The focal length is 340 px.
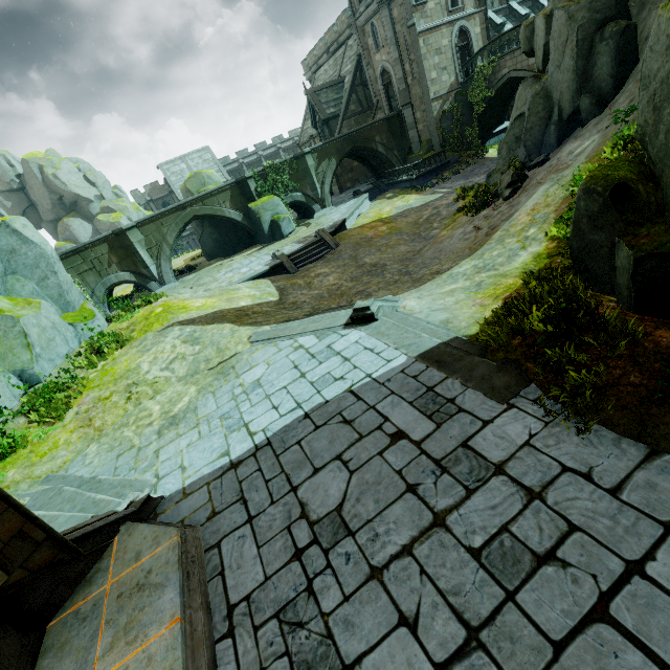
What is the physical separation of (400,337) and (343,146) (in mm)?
26189

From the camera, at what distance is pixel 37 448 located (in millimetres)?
8508

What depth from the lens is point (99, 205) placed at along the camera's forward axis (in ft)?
160

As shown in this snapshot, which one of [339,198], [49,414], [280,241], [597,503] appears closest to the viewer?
[597,503]

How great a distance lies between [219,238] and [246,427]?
2399cm

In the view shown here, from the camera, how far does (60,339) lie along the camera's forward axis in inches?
509

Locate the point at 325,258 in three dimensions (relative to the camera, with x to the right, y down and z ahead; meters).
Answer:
(-0.57, -4.40, 19.16)

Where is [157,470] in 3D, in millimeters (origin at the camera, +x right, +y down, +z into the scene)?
(-3449, 2635, 6512)

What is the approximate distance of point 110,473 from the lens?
23.1 ft

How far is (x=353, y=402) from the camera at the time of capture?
6.09 metres

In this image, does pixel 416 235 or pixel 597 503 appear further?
pixel 416 235

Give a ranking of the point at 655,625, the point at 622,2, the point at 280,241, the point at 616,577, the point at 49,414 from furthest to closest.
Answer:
1. the point at 280,241
2. the point at 622,2
3. the point at 49,414
4. the point at 616,577
5. the point at 655,625

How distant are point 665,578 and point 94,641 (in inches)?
224

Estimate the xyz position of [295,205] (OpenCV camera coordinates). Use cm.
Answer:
(-363, -1194, 3094)

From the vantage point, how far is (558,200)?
10039 mm

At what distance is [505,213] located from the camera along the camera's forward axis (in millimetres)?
12164

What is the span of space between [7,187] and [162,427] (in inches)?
2373

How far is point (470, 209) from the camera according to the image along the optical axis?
622 inches

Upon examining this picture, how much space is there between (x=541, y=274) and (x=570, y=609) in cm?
662

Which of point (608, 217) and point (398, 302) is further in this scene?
point (398, 302)

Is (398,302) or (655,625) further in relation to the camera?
(398,302)

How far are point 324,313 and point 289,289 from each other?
17.9 ft

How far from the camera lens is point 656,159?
4891mm
